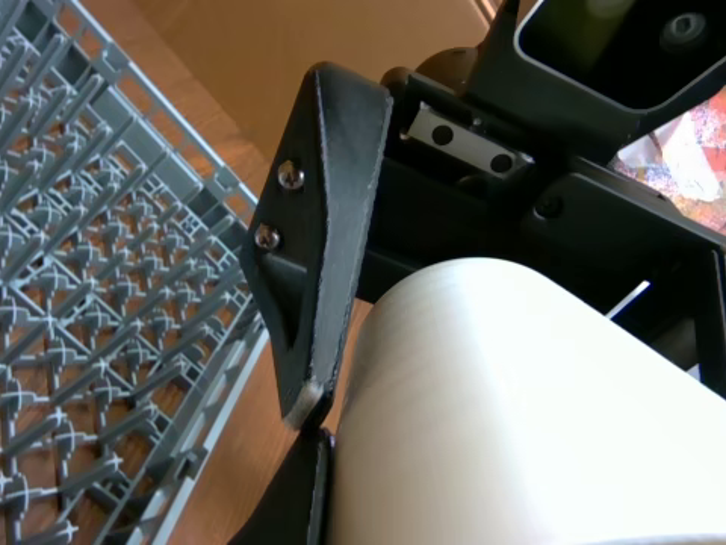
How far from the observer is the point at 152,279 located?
1.803 ft

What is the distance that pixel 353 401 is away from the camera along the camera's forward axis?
0.09 m

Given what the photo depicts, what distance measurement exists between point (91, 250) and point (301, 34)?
514 mm

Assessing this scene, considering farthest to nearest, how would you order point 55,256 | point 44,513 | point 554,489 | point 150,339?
point 150,339 → point 55,256 → point 44,513 → point 554,489

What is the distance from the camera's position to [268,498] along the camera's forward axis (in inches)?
2.53

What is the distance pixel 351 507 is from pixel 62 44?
2.178 feet

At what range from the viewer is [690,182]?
82.4 cm

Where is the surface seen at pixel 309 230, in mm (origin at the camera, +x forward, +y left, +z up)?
(105, 12, 9)

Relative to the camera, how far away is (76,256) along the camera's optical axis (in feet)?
1.59

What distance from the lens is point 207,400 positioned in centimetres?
47.9

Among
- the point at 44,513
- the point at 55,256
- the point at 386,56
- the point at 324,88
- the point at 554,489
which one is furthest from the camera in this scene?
the point at 386,56

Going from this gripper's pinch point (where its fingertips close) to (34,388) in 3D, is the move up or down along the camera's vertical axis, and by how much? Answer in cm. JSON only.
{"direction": "down", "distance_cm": 6.5}

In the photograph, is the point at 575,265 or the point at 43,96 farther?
the point at 43,96

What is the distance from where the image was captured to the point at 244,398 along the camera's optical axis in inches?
23.32

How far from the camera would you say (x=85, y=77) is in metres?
0.58

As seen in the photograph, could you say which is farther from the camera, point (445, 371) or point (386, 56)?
point (386, 56)

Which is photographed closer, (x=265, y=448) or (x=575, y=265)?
(x=575, y=265)

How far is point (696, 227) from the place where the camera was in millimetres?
146

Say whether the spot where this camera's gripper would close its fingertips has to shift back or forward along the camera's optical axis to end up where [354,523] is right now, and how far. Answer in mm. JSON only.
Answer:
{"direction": "back", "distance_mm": 33}

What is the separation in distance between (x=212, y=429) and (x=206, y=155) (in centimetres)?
34.6

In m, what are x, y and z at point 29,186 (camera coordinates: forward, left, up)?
(0.472, 0.336, 0.086)

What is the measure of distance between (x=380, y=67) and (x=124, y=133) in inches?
16.54

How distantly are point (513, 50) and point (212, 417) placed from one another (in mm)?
406

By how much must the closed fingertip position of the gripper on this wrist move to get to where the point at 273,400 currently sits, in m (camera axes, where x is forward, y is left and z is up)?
(0.537, 0.111, -0.132)

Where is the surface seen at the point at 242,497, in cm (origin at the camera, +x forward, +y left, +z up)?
(52.5, 13.1, -24.4)

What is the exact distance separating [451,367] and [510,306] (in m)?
0.02

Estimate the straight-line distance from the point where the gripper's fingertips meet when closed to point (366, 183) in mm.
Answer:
55
